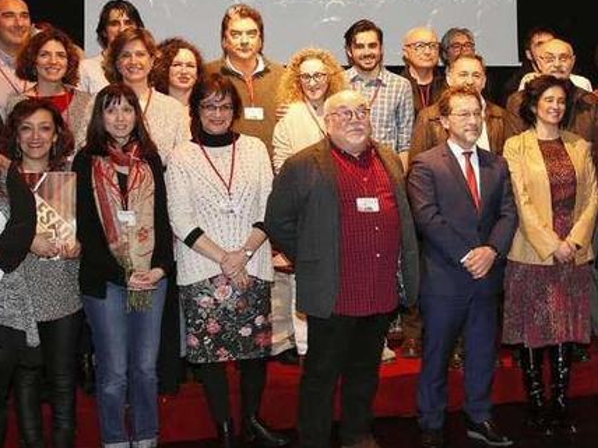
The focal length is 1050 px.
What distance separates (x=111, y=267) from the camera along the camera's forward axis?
4008mm

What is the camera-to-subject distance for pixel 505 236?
171 inches

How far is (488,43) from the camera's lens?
782 cm

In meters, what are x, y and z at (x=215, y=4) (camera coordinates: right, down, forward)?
(-0.57, -1.52, 7.32)

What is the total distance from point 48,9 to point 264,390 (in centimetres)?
367

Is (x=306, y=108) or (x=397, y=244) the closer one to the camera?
(x=397, y=244)

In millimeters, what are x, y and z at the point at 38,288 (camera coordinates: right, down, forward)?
(-949, 235, 3941)

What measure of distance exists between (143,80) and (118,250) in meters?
0.93

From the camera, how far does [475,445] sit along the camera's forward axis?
4.54 metres

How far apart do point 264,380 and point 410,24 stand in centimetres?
382

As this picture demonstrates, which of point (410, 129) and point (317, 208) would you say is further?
point (410, 129)

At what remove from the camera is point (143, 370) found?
418cm

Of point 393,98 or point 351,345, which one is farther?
point 393,98

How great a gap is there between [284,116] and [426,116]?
2.20ft

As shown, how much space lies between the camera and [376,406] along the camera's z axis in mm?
5009

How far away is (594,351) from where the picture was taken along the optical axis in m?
5.40

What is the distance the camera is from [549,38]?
5.72 m

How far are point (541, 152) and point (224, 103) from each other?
1.40 m

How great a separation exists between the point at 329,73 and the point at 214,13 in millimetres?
2668

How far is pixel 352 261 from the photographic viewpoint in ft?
13.4

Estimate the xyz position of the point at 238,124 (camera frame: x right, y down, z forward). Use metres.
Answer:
(-0.29, -0.48, 5.11)
